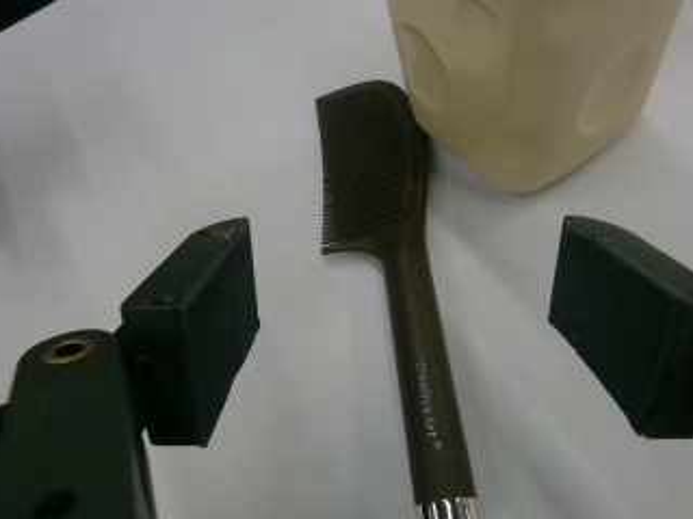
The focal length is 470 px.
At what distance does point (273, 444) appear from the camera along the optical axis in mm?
174

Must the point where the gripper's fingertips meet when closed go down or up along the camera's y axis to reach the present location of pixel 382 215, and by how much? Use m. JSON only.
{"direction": "up", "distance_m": 0.028}

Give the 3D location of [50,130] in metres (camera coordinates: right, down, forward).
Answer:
(-0.195, -0.085, 0.319)

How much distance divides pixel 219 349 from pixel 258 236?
0.142 m

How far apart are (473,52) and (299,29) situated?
0.621 ft

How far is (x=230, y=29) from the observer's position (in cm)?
32.3

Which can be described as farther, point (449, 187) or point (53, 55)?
point (53, 55)

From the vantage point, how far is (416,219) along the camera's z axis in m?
0.196

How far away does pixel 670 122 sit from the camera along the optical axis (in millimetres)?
196

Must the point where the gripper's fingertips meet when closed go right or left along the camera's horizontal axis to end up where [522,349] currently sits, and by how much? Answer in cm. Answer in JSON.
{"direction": "right", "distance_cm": 4.9}

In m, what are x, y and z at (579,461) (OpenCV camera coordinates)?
(0.074, 0.064, 0.144)

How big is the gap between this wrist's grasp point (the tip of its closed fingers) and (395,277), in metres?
0.071

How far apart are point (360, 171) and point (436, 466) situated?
0.132 m

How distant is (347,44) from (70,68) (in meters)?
0.217

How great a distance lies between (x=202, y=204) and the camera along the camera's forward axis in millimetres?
246

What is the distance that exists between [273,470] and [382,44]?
0.230 m

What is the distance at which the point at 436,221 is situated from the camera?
0.665 feet

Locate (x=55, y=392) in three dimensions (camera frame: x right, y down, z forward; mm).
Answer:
(-39, 18, 64)

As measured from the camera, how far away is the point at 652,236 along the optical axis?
173 millimetres

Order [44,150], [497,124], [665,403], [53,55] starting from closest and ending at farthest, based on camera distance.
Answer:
[665,403]
[497,124]
[44,150]
[53,55]

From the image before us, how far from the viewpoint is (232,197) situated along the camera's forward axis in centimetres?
24.2

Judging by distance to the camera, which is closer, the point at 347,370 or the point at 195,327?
the point at 195,327

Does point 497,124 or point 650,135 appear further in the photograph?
point 650,135

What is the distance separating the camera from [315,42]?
29.0cm

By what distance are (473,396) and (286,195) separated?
0.129 metres

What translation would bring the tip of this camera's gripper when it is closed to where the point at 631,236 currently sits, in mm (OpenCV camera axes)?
(42, -13, -21)

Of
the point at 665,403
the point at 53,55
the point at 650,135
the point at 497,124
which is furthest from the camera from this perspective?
the point at 53,55
